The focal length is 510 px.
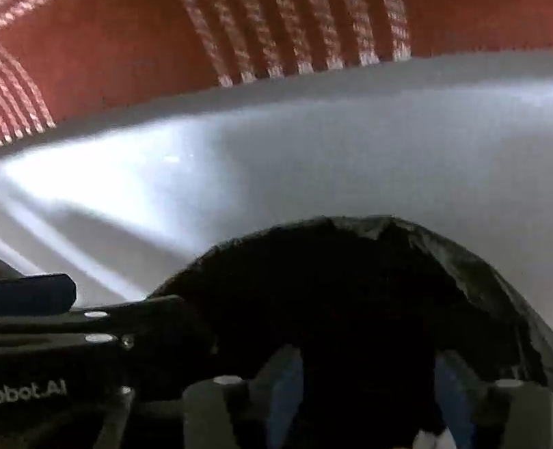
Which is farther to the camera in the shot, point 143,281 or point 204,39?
point 143,281

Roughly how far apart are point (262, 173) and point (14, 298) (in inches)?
7.78

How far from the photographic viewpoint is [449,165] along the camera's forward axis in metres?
0.287

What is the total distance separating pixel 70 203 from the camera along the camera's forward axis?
1.653 ft

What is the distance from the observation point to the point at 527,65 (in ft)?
0.680

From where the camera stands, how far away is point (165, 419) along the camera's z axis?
0.084 m

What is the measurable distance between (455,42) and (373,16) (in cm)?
2.9

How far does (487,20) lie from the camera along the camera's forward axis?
0.142 metres

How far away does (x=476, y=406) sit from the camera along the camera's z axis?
0.084m

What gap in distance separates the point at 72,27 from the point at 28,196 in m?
0.375

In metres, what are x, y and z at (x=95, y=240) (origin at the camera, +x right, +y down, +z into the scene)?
(-0.216, 0.018, 0.577)

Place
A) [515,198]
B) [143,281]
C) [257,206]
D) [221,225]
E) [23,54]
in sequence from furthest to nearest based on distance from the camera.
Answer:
[143,281]
[221,225]
[257,206]
[515,198]
[23,54]

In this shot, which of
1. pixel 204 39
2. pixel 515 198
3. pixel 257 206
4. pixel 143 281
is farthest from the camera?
pixel 143 281

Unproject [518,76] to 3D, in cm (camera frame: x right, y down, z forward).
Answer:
(11.2, -7.2, 21.4)

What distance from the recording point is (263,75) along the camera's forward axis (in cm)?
19.8

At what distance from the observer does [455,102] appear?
244mm

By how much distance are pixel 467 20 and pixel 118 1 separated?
134 mm

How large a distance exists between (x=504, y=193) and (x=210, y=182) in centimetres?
21.4

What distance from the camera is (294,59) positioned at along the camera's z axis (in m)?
0.186

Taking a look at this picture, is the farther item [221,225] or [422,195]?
[221,225]

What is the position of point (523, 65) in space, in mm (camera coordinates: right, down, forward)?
(112, -75, 208)

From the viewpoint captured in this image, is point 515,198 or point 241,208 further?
point 241,208

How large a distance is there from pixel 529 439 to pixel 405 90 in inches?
8.35
